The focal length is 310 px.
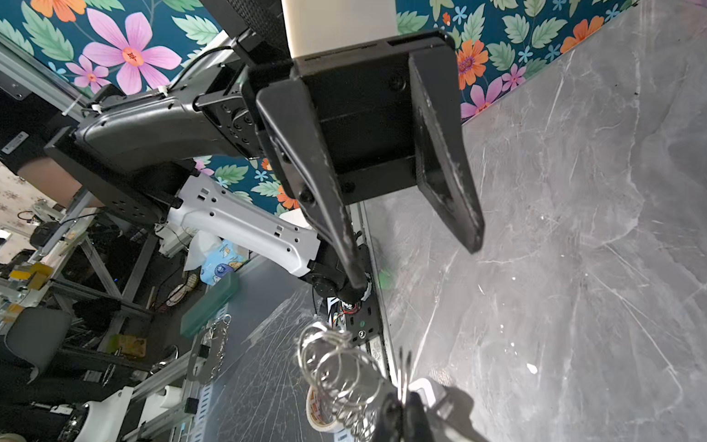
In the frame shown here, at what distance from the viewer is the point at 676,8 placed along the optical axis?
0.476 meters

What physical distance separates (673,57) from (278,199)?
2.761 feet

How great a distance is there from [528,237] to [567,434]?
245 millimetres

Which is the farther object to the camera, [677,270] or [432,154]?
[677,270]

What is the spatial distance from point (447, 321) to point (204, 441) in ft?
1.853

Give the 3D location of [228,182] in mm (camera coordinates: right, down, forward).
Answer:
(-290, -86, 802)

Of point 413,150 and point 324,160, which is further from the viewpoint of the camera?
point 413,150

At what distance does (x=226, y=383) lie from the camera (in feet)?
2.361

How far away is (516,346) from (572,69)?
0.515 m

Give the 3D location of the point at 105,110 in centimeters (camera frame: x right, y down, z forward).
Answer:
(-22.3, -9.4, 32.6)

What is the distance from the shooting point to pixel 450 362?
1.393ft

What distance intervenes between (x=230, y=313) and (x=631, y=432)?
83.7 cm

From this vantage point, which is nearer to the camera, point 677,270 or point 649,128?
point 677,270

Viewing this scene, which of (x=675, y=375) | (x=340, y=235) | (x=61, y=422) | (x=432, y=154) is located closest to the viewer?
(x=340, y=235)

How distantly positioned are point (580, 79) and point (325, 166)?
0.647 meters

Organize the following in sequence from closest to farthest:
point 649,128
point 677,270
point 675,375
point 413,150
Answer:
point 413,150 → point 675,375 → point 677,270 → point 649,128

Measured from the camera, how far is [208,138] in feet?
0.925

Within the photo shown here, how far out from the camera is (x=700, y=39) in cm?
42.1

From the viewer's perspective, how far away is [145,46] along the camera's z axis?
24.27 inches

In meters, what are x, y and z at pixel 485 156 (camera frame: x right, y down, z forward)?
(0.264, -0.120, 0.583)

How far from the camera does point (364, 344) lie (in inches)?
21.21

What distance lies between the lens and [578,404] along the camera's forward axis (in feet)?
1.005

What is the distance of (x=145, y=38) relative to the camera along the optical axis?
23.95 inches
